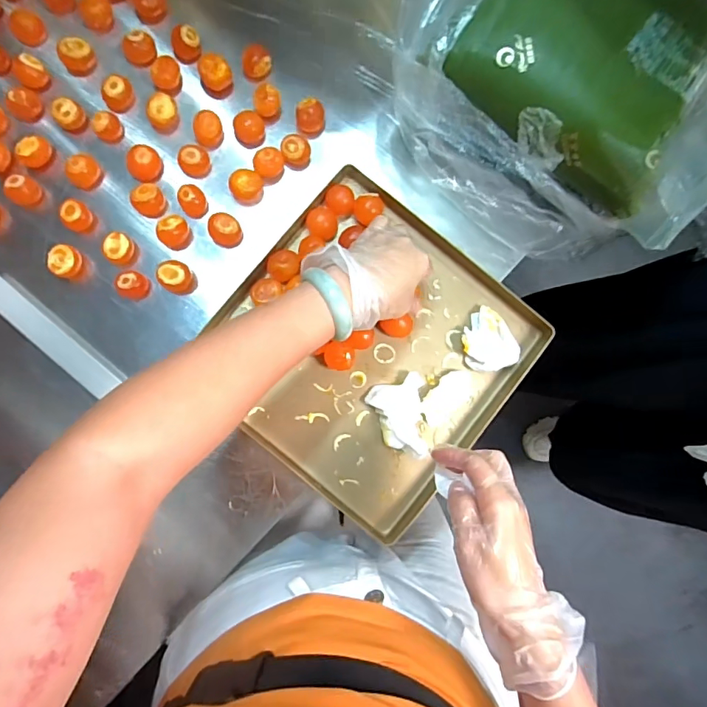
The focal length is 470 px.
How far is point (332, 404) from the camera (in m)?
0.47
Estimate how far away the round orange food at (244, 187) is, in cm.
49.1
